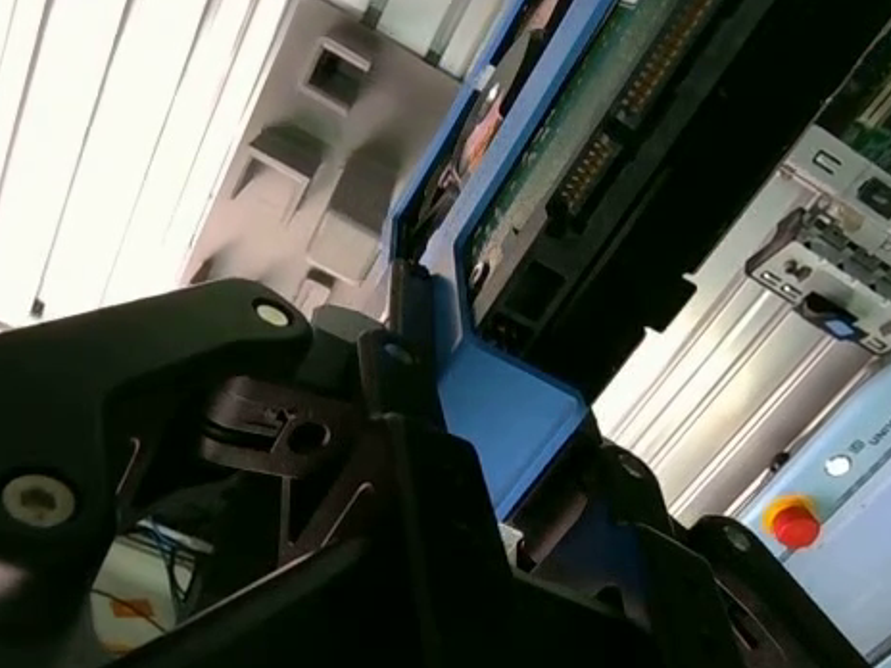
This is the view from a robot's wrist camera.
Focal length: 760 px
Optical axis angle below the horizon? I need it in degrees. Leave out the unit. 66
